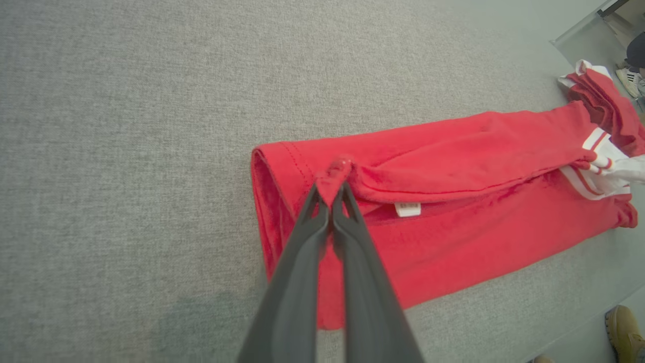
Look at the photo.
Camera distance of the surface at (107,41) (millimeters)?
Its depth is about 145 millimeters.
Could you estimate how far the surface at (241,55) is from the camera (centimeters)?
Its depth is about 17.5 centimeters.
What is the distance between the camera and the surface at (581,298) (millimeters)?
I'd say 231 millimeters.
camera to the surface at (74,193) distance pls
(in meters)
About 0.113 meters.
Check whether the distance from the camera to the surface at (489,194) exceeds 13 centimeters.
yes
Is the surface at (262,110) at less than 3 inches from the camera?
no
